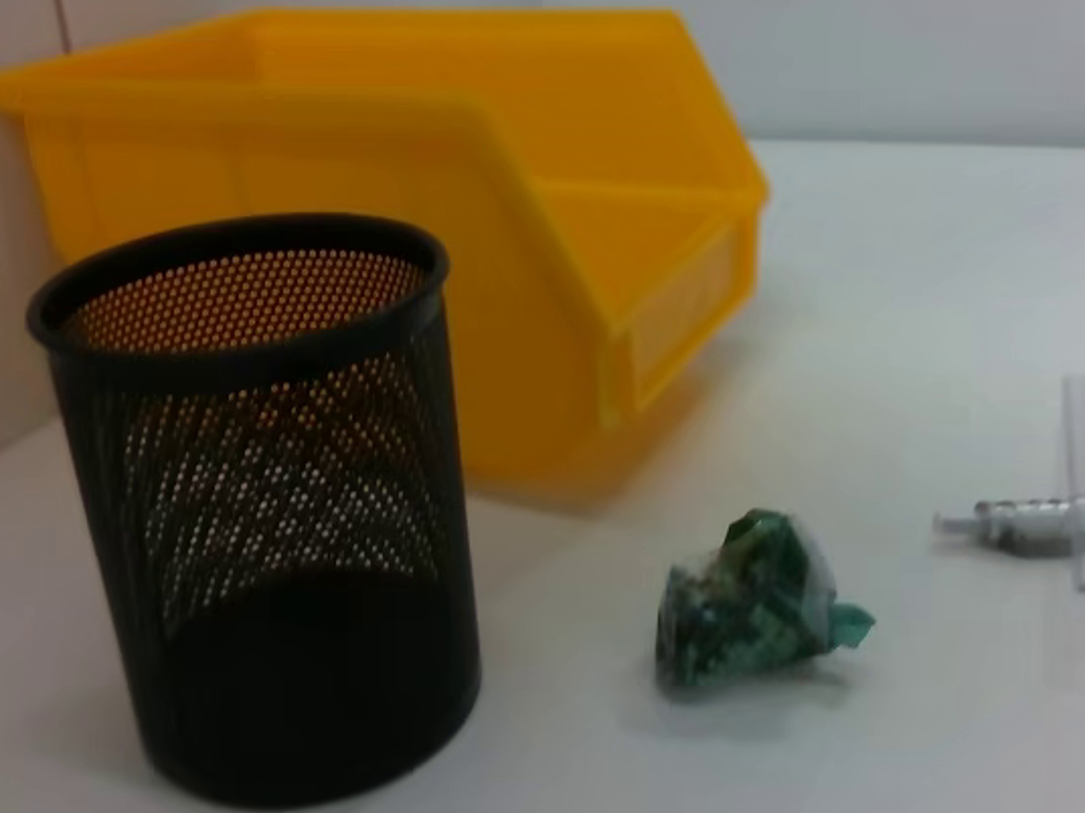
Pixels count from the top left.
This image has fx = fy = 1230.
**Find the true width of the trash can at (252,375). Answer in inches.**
I'd say 2.9in.

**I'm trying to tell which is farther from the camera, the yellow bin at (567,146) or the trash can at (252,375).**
The more distant is the yellow bin.

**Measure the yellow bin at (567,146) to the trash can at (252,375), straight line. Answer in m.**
Around 0.259m, point to point.

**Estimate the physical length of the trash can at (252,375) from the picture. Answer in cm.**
I'd guess 13.0cm.

